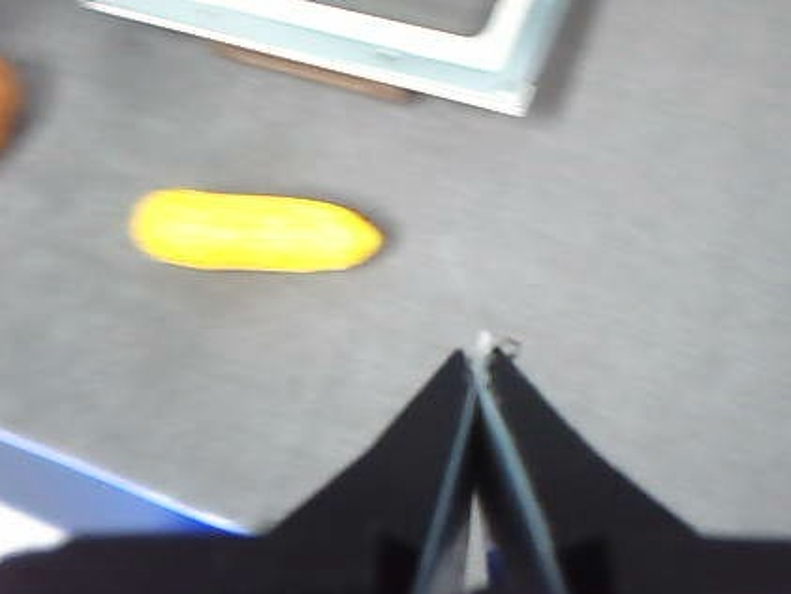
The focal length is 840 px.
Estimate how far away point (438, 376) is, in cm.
11.7
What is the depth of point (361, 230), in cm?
46.4
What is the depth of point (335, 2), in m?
0.58
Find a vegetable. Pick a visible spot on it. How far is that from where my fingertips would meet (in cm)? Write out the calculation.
Where the fingertips would meet: pixel (480, 369), depth ≈ 13.4 cm
Vegetable: pixel (233, 232), depth ≈ 46.1 cm
Ahead = object depth - fingertip depth = 46.1 - 13.4 = 32.7 cm
Right of the fingertips ≈ -13.4 cm
Down from the fingertips ≈ -1.2 cm
Straight-line distance = √(ahead² + right² + down²) = √(32.7² + (-13.4)² + (-1.2)²) = 35.4 cm
